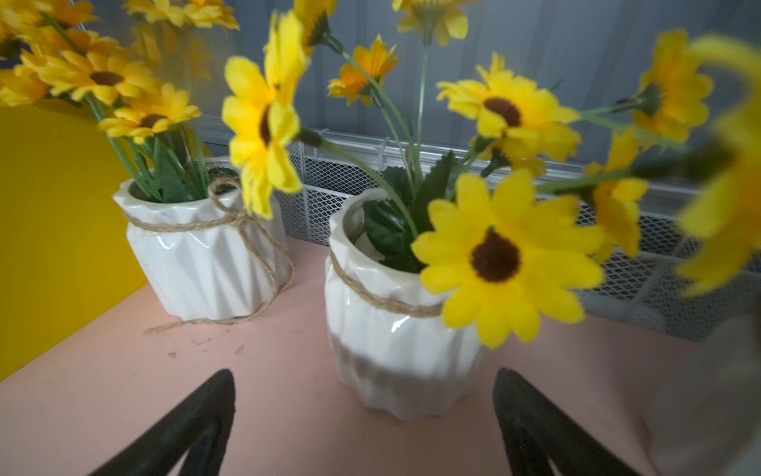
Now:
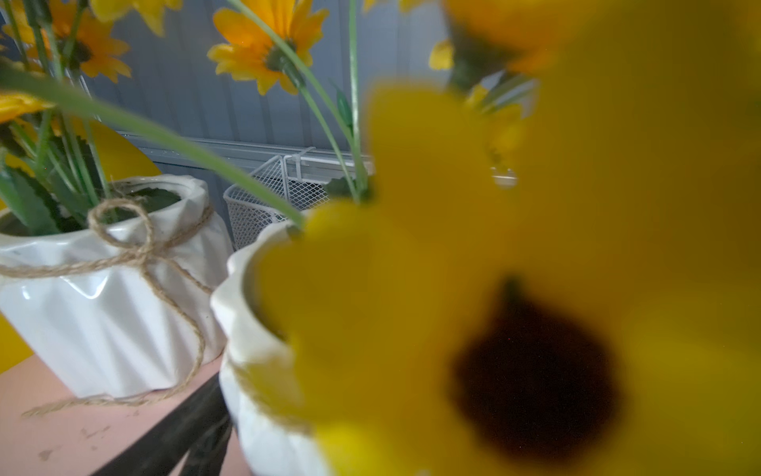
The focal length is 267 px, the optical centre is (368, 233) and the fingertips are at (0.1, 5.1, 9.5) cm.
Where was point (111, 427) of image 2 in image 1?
[212, 339]
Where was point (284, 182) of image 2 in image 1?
[301, 160]
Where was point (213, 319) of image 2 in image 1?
[278, 267]
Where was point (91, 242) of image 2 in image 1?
[209, 207]
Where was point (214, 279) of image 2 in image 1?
[277, 237]
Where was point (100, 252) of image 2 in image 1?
[214, 215]
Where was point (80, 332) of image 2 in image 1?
[196, 272]
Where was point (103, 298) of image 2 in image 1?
[214, 248]
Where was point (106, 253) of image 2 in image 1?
[217, 215]
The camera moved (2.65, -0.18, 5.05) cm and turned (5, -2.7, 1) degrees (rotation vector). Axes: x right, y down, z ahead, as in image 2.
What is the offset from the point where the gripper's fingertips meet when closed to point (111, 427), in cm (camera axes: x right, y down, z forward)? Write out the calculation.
Match in image 1: (212, 339)
Lens distortion: small
With the camera's turn undone = (212, 339) rotated by (-5, 2.7, -1) degrees = (225, 366)
Parallax in x = 225 - 111 = 114 px
Pixels from centre = 225 - 368 = -143 px
Depth = (focal length × move right - pixels from centre × move ahead) / parallax = (267 × 2.65 - (-143) × 5.05) / 114 = (707.55 - (-722.15)) / 114 = 1429.7 / 114 = 12.5 cm
Right of the camera ≈ -12.1 cm
Down from the camera ≈ 8.5 cm
From the fingertips = (right, down, depth) - fingertips = (-12.1, 8.5, 12.5) - (0.1, 5.1, 9.5) = (-12.2, 3.4, 3.0) cm
Is that point where the fingertips would close? no
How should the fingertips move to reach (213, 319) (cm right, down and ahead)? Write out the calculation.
Match in image 1: (278, 267)
Lens distortion: small
With the camera's turn undone = (278, 267) rotated by (-5, 2.7, -1) degrees = (291, 292)
Parallax in x = 291 - 213 = 78 px
Pixels from centre = 291 - 368 = -77 px
Depth = (focal length × move right - pixels from centre × move ahead) / parallax = (267 × 2.65 - (-77) × 5.05) / 78 = (707.55 - (-388.85)) / 78 = 1096.4 / 78 = 14.1 cm
Right of the camera ≈ -8.2 cm
Down from the camera ≈ 4.3 cm
From the fingertips = (right, down, depth) - fingertips = (-8.2, 4.3, 14.1) - (0.1, 5.1, 9.5) = (-8.3, -0.8, 4.6) cm
Is that point where the fingertips would close? no
